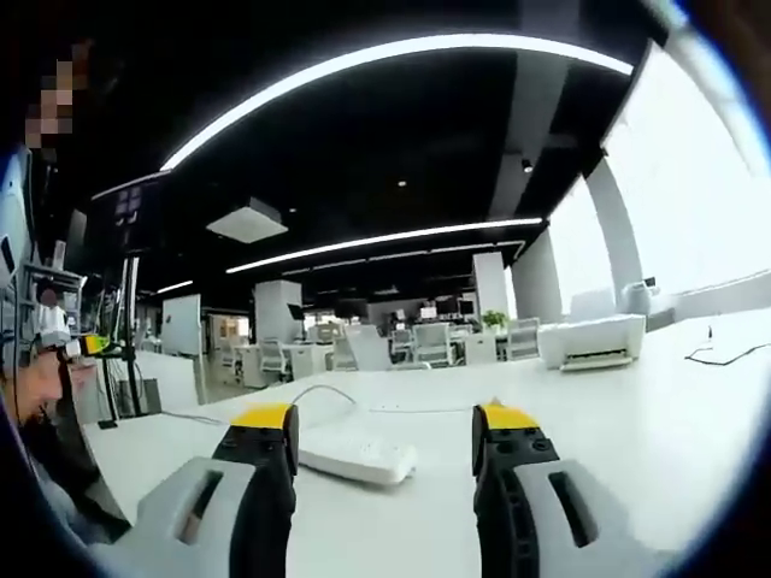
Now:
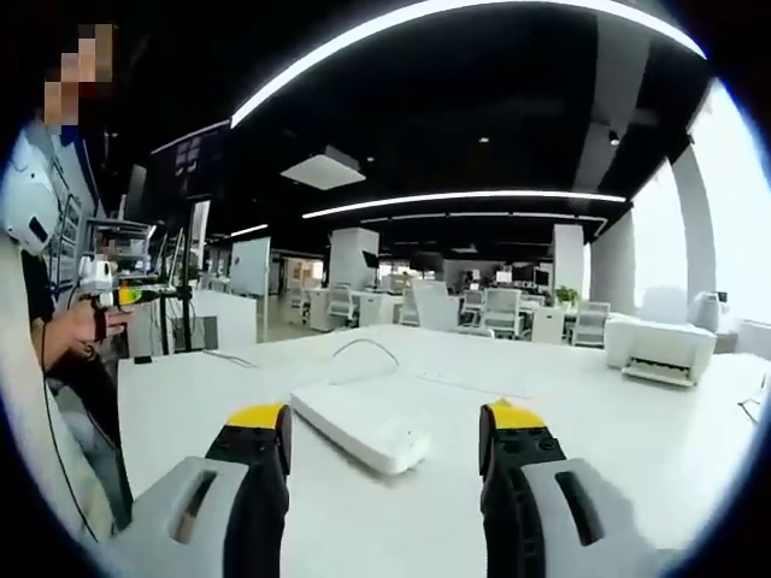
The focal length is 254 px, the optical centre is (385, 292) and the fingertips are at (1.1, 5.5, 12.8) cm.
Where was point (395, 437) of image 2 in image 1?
[383, 456]
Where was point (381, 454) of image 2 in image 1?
[378, 468]
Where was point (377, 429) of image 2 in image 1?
[367, 451]
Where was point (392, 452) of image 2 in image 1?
[388, 464]
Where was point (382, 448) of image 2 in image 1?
[377, 463]
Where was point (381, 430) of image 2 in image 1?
[371, 451]
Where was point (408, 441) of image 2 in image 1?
[399, 454]
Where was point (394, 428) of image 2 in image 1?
[380, 448]
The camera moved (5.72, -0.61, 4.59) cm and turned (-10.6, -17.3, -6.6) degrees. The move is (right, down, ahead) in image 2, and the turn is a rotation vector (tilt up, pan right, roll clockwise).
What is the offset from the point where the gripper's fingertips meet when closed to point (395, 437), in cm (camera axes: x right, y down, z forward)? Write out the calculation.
Match in image 1: (383, 456)
Lens distortion: too large to triangulate
Depth ≈ 24.5 cm
Right of the camera ≈ 1.1 cm
Down from the camera ≈ 15.8 cm
From the fingertips = (right, down, depth) - fingertips = (1.1, 15.8, 24.5) - (1.1, 5.5, 12.8) = (0.0, 10.3, 11.7) cm
Is that point where the fingertips would close? no
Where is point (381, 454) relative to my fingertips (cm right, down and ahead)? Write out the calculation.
Match in image 1: (378, 468)
Lens distortion: too large to triangulate
Depth ≈ 21.5 cm
Right of the camera ≈ -0.4 cm
Down from the camera ≈ 16.0 cm
From the fingertips = (right, down, depth) - fingertips = (-0.4, 16.0, 21.5) - (1.1, 5.5, 12.8) = (-1.5, 10.5, 8.7) cm
Is that point where the fingertips would close? no
